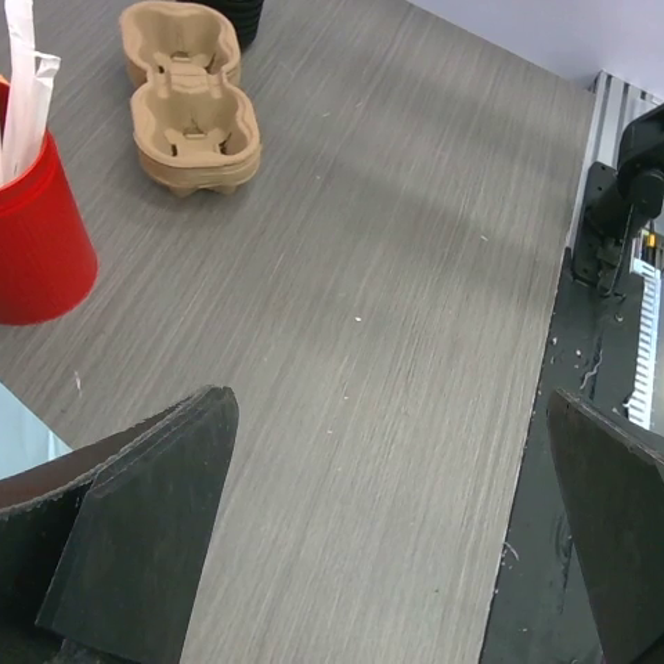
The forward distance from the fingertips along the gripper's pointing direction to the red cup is 0.204 meters.
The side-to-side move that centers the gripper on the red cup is 0.258 meters left.
